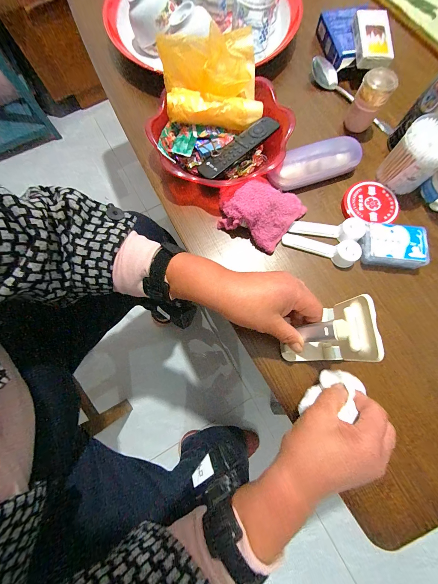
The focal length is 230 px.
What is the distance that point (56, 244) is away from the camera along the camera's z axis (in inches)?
10.76

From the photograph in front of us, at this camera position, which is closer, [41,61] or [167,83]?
[167,83]

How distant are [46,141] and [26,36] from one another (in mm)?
342

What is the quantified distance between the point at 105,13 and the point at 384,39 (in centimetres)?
49.6

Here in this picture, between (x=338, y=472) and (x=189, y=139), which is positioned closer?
(x=338, y=472)

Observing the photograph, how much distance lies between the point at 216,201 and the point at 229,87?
0.17 m

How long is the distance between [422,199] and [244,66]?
0.34m

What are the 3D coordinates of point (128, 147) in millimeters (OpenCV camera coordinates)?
(-414, -666, 1078)

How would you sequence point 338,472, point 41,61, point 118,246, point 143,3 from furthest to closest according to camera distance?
1. point 41,61
2. point 143,3
3. point 118,246
4. point 338,472

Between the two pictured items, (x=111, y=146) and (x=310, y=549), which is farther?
(x=111, y=146)

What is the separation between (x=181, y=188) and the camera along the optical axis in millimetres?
383

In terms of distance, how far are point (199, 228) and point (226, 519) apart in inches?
13.98

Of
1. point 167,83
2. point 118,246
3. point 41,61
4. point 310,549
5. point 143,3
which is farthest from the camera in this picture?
point 41,61

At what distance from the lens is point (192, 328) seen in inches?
32.22

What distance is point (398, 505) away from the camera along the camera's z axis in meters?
0.27

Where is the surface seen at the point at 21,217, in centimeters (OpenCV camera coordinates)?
(-18.9, -7.1, 22.4)

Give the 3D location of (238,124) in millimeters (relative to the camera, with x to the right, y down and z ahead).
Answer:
(31, -268, 375)

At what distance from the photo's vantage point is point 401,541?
10.25 inches

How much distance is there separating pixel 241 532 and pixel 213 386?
0.58 meters

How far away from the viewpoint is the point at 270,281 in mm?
247

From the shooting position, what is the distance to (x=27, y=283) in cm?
23.2

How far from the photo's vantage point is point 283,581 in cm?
70.3

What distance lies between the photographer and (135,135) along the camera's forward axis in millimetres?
415
